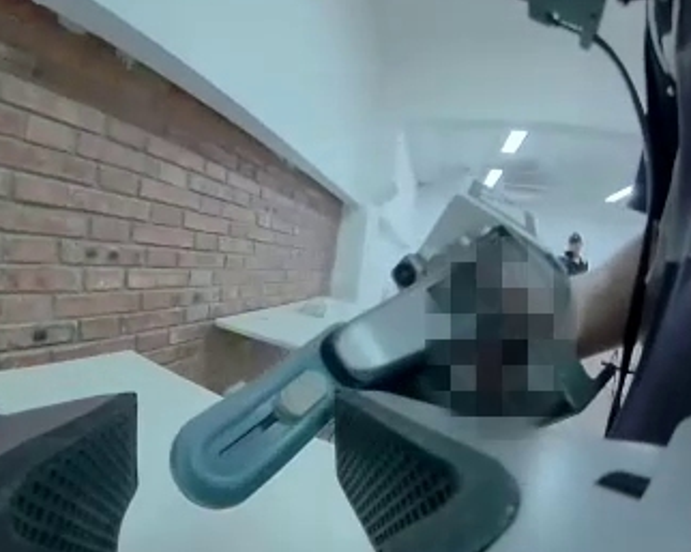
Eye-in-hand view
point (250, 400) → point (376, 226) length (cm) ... 250.4
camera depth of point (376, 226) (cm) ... 255.5
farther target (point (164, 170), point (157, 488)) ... point (164, 170)
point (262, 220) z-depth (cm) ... 124.0
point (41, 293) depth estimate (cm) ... 43.5
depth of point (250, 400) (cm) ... 10.1
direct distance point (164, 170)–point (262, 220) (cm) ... 56.0
